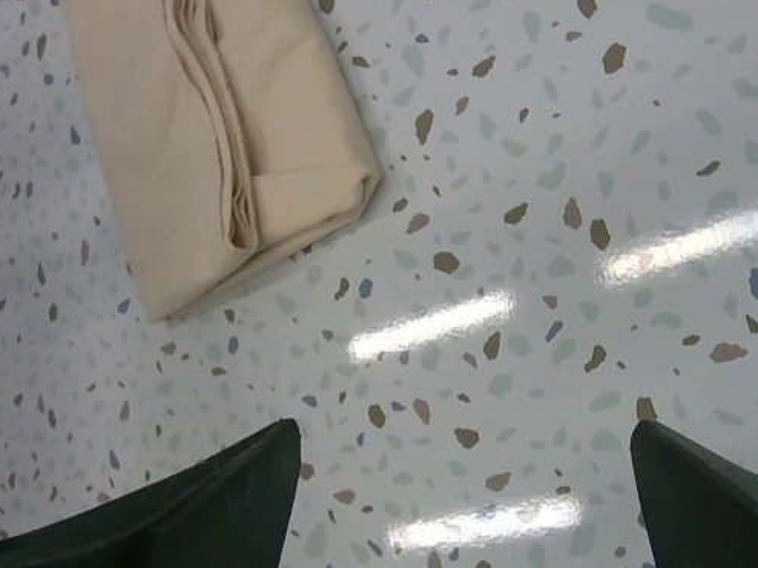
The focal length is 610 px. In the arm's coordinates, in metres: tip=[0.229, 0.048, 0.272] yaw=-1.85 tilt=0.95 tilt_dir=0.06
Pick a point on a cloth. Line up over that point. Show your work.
Cloth: pixel (235, 151)
Going straight down, the gripper lands at: (641, 387)
Offset right in the picture ≈ -0.298 m
Offset up in the picture ≈ 0.178 m
Picture right, in the arm's axes = (cos(yaw), sin(yaw)) = (cos(-1.85), sin(-1.85)) = (-0.276, -0.961)
Picture up, in the arm's axes = (-sin(yaw), cos(yaw)) = (0.961, -0.276)
Move = offset right × picture right + offset up × picture up = -0.298 × (-0.276, -0.961) + 0.178 × (0.961, -0.276) = (0.253, 0.237) m
New position = tip + move = (0.229, 0.048) + (0.253, 0.237) = (0.482, 0.285) m
Distance to move = √(0.253² + 0.237²) = 0.347 m
Lined up before moving (within 0.02 m)? 0.347 ≥ 0.02, so no
